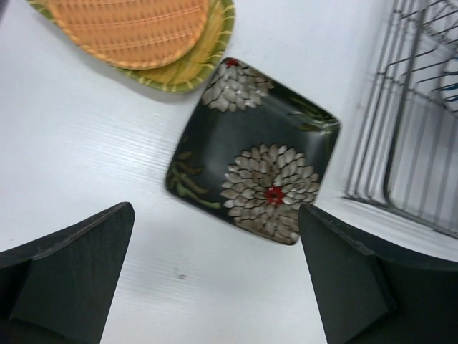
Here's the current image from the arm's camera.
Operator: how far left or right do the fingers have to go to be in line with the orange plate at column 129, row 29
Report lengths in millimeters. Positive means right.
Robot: -108
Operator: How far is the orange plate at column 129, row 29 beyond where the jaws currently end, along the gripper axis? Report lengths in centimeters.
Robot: 25.4
